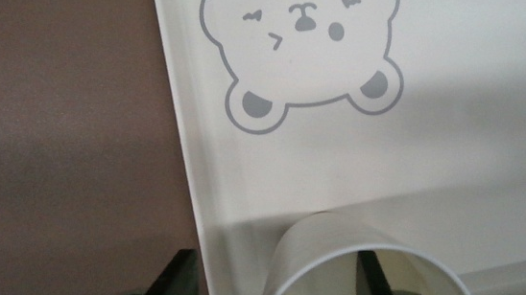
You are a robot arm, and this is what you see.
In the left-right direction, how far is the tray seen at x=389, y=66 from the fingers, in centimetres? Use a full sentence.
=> The off-center distance of the tray seen at x=389, y=66 from the gripper centerline is 5.7 cm to the right.
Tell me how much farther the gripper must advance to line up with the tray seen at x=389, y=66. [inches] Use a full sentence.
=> Looking down the gripper's axis, the fingertips are behind the tray seen at x=389, y=66 by 1.5 in.
